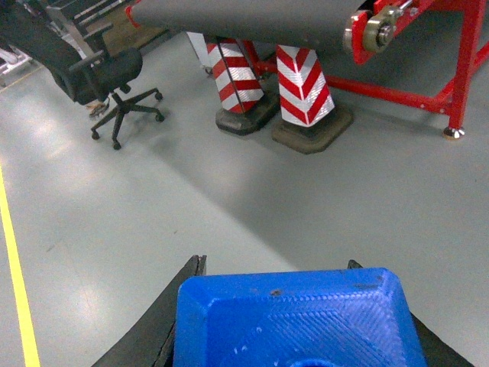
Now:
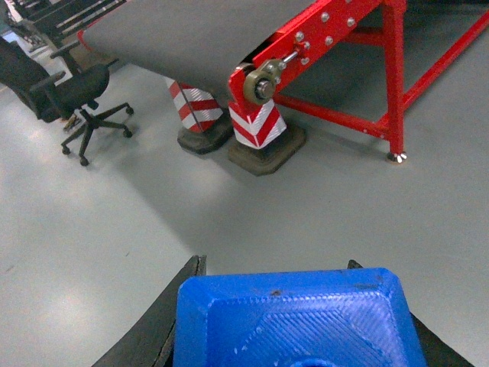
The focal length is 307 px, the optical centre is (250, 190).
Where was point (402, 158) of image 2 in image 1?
[459, 134]
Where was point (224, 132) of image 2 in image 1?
[266, 113]
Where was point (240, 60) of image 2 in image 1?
[356, 7]
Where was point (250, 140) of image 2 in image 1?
[299, 117]
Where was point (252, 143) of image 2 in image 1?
[301, 120]
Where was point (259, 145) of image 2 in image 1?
[309, 123]
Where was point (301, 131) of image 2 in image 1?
[348, 112]
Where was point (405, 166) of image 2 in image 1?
[463, 141]
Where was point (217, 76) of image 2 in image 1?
[328, 24]
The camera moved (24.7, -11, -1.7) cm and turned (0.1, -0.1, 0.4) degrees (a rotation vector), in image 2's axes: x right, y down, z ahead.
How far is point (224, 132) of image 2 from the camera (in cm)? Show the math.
In image 1: (266, 113)
Lens distortion: small
Corrected for the turn = (266, 113) rotated by (-0.1, 0.1, -0.4) degrees = (266, 113)
Shift in x = 266 - 224 = 42 px
Pixels from centre = 266 - 250 = 16 px
Depth = (focal length * move right - pixels from centre * move ahead) / shift = (307 * 24.7 - 16 * (-1.7)) / 42 = (7582.9 - (-27.2)) / 42 = 7610.1 / 42 = 181.2 cm
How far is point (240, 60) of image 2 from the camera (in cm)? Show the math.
In image 1: (356, 7)
Lens distortion: small
Corrected for the turn = (356, 7) rotated by (-0.1, 0.1, -0.4) degrees = (355, 7)
Shift in x = 355 - 240 = 115 px
Pixels from centre = 355 - 250 = 105 px
Depth = (focal length * move right - pixels from centre * move ahead) / shift = (307 * 24.7 - 105 * (-1.7)) / 115 = (7582.9 - (-178.5)) / 115 = 7761.4 / 115 = 67.5 cm
